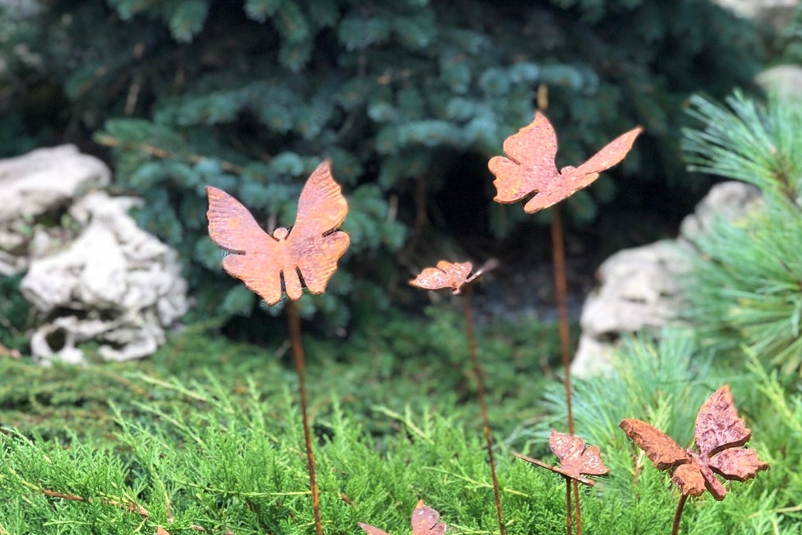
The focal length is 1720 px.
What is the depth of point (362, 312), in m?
2.720
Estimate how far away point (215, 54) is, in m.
2.708
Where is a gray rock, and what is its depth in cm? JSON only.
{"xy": [649, 281], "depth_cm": 256.3}
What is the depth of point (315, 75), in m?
2.673
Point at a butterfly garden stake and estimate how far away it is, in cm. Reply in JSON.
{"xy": [291, 276], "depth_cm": 120.0}
